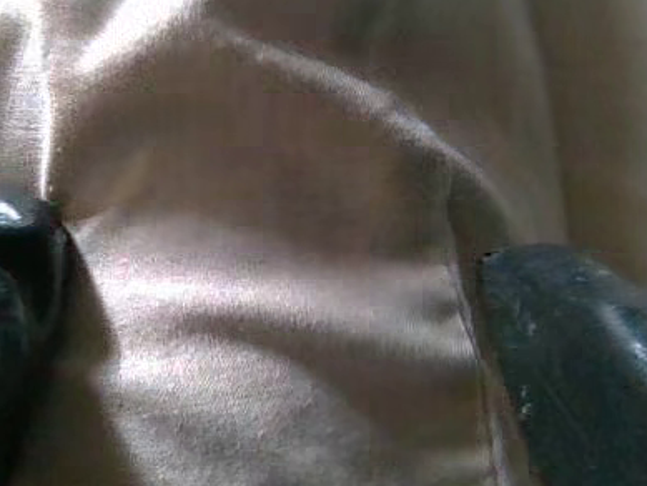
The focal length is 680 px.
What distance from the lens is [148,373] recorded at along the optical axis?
0.089m

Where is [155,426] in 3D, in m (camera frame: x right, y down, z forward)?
(-0.022, 0.024, 0.086)

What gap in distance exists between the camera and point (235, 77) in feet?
0.308

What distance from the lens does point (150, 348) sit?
0.296ft

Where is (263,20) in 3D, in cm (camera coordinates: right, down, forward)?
(-0.9, -3.2, 9.4)

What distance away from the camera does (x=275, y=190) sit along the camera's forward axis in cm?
9.8

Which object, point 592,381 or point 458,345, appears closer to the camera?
point 592,381

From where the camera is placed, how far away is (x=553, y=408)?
0.085 metres

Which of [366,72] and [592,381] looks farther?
[366,72]

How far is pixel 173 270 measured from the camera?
0.311 ft

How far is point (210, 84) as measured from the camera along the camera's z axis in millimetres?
94

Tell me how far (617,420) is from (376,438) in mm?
32

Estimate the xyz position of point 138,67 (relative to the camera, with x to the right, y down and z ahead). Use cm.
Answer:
(-2.6, -2.5, 9.1)

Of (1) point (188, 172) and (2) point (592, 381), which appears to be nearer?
(2) point (592, 381)

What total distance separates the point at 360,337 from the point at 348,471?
0.018 meters

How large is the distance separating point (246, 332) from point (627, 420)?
0.047 metres

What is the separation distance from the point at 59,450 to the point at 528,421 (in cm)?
6.3

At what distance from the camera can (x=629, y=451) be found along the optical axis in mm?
69

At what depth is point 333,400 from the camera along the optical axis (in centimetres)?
9.1
